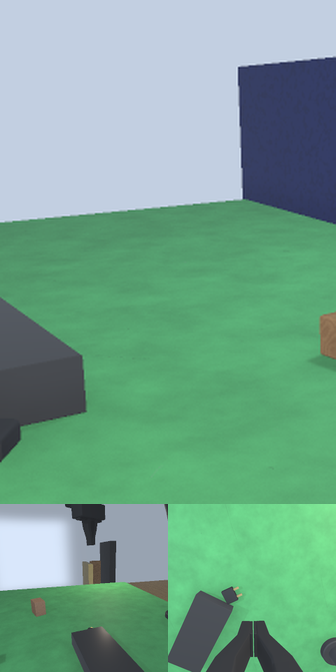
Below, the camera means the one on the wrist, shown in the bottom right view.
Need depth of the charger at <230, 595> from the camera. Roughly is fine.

I'd estimate 44 cm.

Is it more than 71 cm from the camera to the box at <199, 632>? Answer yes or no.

no

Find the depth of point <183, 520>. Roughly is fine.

Close to 41 cm.

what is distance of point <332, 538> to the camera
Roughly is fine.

About 42 cm.

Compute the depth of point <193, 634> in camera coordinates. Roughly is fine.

Approximately 44 cm.

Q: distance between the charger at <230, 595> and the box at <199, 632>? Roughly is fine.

About 14 cm.

